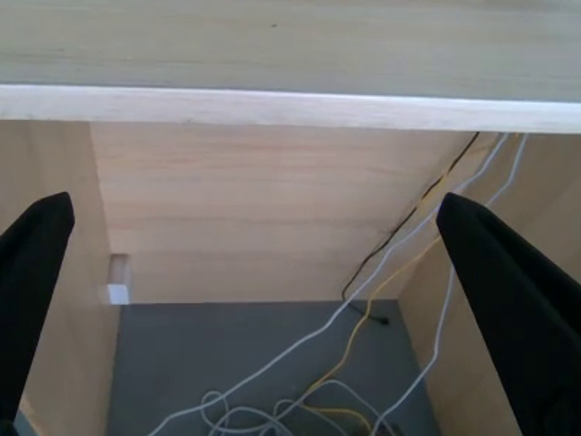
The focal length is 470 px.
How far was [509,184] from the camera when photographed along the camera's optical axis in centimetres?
91.1

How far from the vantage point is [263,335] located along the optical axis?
3.803 feet

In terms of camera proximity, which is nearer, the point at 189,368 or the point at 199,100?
the point at 199,100

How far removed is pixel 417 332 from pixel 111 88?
1118 mm

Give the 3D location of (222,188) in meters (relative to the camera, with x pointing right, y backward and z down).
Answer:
(-0.137, -0.922, -0.057)

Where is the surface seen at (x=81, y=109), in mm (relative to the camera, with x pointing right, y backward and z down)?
(-109, -235, -57)

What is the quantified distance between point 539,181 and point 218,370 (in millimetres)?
750

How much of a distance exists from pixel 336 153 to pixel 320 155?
0.031 m

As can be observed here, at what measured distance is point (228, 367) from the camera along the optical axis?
109.5cm

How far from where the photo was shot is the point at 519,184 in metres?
0.893

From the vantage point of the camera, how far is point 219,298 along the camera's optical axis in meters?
1.203

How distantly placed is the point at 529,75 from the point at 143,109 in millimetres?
213

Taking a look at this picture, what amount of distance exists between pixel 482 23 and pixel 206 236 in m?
0.785

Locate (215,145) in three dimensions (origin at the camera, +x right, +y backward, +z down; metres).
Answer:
(-0.139, -0.845, -0.130)

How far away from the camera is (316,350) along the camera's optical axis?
1.168 meters

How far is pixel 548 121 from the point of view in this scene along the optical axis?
0.284 metres

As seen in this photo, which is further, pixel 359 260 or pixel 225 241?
pixel 359 260

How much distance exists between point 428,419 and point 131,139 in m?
0.906

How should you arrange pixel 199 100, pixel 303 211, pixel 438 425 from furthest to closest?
pixel 438 425, pixel 303 211, pixel 199 100

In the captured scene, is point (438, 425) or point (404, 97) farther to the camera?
point (438, 425)

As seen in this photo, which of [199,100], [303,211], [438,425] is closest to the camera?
[199,100]

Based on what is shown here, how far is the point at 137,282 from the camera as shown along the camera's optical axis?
1.094m

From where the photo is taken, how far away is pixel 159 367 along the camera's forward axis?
3.473 feet
